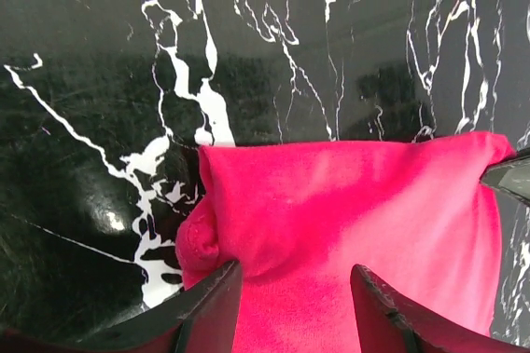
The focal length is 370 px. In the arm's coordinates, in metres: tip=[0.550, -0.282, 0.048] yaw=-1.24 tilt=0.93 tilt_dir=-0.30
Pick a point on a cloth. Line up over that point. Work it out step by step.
Cloth: at (303, 211)
Spot straight below the gripper: (279, 268)
Offset right in the picture ≈ 0.014 m
Offset up in the picture ≈ 0.023 m
Picture right, in the arm's axes = (cos(yaw), sin(yaw)) = (cos(-1.24), sin(-1.24)) = (0.325, -0.946)
Picture up, in the arm's axes = (-sin(yaw), cos(yaw)) = (0.946, 0.325)
Move = offset right × picture right + offset up × picture up = 0.014 × (0.325, -0.946) + 0.023 × (0.946, 0.325) = (0.026, -0.006) m
New position = tip + move = (0.550, -0.282) + (0.026, -0.006) = (0.576, -0.288) m
Distance to move = √(0.026² + (-0.006)²) = 0.027 m
Lined up to begin with (within 0.02 m)? 0.027 ≥ 0.02, so no
